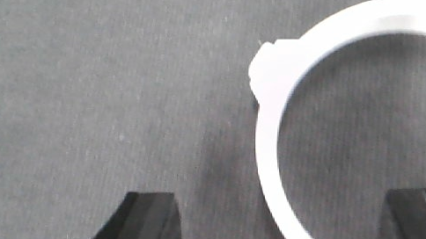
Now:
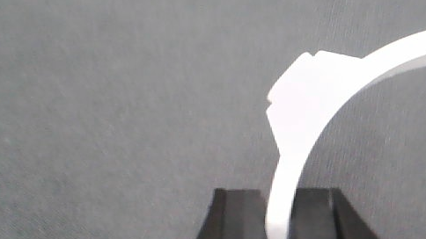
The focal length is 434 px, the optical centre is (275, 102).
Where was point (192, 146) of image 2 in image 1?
[121, 6]
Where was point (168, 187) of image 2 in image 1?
[98, 66]
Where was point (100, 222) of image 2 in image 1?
[18, 123]
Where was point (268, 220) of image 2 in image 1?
moved
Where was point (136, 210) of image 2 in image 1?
[62, 101]
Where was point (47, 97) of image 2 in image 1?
out of view
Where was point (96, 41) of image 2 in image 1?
out of view
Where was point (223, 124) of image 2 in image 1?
out of view
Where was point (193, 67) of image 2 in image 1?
out of view
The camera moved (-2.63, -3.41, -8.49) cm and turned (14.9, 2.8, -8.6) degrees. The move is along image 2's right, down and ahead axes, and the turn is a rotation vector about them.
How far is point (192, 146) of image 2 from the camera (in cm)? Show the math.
Match in image 1: (121, 6)
Lens distortion: small
Corrected for the turn = (121, 6) rotated by (-14.9, -2.8, 8.6) degrees = (109, 96)
Shift in x = 109 - 192 = -83 px
Pixels from centre = 109 - 275 = -166 px
Depth = (focal length * move right - pixels from centre * move ahead) / shift = (434 * (-2.63) - (-166) * (-8.49)) / (-83) = (-1141.42 - 1409.34) / (-83) = -2550.76 / (-83) = 30.7 cm
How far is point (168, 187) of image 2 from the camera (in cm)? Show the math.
Match in image 1: (98, 66)
Lens distortion: small
Corrected for the turn = (98, 66) rotated by (-14.9, -2.8, 8.6) degrees = (71, 151)
Shift in x = 71 - 168 = -97 px
Pixels from centre = 71 - 275 = -204 px
Depth = (focal length * move right - pixels from centre * move ahead) / shift = (434 * (-2.63) - (-204) * (-8.49)) / (-97) = (-1141.42 - 1731.96) / (-97) = -2873.38 / (-97) = 29.6 cm
